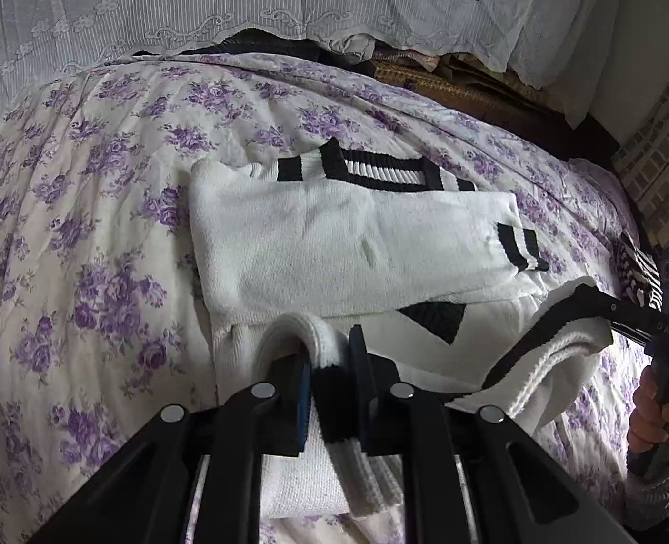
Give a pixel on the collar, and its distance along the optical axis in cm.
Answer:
[373,169], 30.4 cm

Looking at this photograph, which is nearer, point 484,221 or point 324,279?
point 324,279

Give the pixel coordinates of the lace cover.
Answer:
(287, 3)

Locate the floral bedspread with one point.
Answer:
[73, 236]

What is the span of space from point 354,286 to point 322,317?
32mm

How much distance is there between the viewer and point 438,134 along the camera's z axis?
35.9 centimetres

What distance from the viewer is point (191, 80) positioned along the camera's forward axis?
11.69 inches

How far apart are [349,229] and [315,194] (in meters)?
0.044

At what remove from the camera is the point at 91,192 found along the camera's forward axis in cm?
19.0

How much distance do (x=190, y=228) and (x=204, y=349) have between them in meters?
0.091

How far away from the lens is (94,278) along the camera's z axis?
0.157 m

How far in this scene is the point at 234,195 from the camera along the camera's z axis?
223mm

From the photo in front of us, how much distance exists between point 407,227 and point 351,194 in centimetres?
5.8

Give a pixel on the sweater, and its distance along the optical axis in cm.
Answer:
[335, 246], 21.7 cm

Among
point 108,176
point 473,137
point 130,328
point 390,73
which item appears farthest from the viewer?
point 390,73

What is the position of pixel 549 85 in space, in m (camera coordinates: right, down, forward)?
(0.594, -0.502, 0.511)

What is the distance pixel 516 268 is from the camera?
26.0cm

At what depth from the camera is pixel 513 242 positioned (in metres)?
0.283

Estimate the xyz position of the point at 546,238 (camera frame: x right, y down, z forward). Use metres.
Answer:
(0.301, -0.045, 0.332)

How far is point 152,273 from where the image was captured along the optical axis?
0.567 ft

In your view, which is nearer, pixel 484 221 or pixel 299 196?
pixel 299 196
